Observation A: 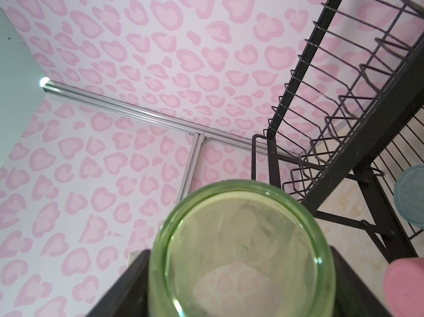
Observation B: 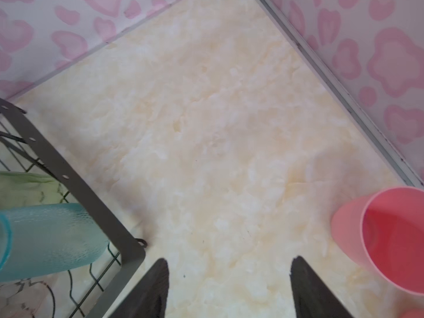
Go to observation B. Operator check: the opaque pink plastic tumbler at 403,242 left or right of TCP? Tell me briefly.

Going by the photo, right.

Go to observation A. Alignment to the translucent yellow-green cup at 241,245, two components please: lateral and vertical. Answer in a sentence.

It needs 0.1 inches to the right and 0.8 inches up.

